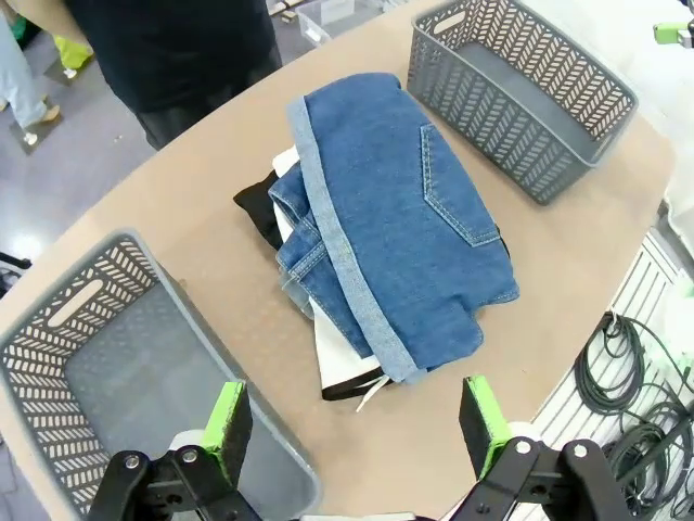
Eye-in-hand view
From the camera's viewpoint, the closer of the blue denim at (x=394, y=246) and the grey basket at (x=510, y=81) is the blue denim.
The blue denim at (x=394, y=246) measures 22.2 cm across.
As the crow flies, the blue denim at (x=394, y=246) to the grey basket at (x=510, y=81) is 43.4 cm.
